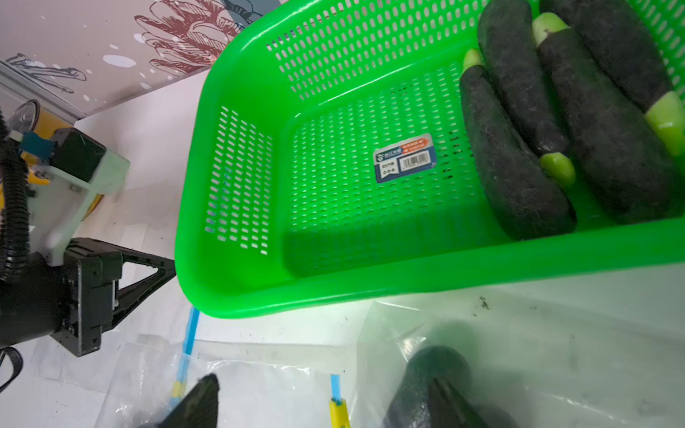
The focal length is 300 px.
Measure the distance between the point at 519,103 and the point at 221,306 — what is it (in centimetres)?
24.8

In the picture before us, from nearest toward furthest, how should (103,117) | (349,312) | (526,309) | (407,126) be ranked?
(526,309), (349,312), (407,126), (103,117)

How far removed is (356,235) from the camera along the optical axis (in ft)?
0.899

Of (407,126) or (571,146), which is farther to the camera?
(407,126)

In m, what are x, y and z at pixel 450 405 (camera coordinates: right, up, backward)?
(0.028, -0.047, -0.080)

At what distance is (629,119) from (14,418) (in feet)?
2.391

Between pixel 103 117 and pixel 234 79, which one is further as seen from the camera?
pixel 103 117

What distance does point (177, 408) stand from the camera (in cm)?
7.4

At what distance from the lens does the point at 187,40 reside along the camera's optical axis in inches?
20.14

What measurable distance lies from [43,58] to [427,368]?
0.853 m

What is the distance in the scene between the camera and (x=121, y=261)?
0.709 ft

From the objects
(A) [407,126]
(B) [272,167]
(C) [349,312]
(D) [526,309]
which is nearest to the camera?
(D) [526,309]

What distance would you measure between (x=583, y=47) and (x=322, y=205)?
0.229 metres

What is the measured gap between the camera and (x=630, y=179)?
181mm

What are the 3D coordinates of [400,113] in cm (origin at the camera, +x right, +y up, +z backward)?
(5.6, 9.3, -30.3)

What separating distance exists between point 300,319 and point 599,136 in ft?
0.822

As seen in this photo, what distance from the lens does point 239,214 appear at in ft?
0.908

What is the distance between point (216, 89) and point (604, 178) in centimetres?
31.8

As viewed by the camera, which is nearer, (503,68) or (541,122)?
(541,122)

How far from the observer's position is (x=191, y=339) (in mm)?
310

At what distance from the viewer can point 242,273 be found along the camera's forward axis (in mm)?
255

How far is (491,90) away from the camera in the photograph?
0.791ft

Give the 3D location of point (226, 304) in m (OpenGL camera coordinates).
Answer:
(-0.076, -0.055, -0.188)
